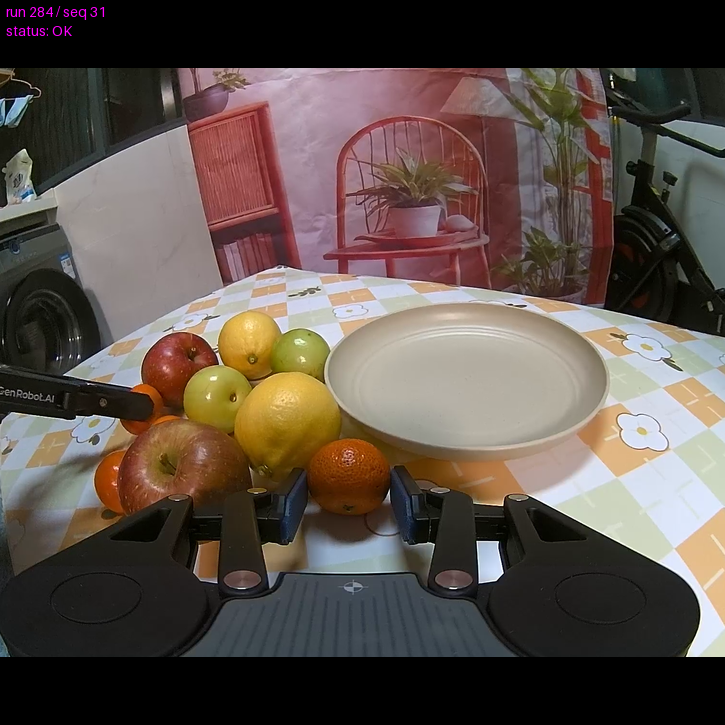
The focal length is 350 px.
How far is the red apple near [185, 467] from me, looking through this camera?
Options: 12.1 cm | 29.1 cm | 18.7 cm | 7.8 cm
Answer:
12.1 cm
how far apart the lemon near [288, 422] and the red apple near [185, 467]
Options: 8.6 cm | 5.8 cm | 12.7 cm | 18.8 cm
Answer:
5.8 cm
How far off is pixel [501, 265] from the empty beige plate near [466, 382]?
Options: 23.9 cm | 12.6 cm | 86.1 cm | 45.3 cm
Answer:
86.1 cm
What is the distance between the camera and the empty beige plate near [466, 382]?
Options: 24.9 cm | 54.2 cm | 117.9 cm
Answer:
24.9 cm
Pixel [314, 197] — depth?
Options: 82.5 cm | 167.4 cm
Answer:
82.5 cm
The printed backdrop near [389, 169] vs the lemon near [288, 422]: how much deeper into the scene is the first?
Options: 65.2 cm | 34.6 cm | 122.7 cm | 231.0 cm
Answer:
65.2 cm
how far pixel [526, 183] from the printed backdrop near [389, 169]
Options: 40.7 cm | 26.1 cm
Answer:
40.7 cm
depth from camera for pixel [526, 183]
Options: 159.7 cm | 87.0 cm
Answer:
87.0 cm
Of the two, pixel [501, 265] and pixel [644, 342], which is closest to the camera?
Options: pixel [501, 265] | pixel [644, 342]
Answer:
pixel [644, 342]
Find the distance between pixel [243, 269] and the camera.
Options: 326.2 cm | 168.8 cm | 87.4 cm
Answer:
87.4 cm
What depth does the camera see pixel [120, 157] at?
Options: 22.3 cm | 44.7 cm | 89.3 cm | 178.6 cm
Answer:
89.3 cm
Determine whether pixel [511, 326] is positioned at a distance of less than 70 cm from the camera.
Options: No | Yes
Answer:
Yes
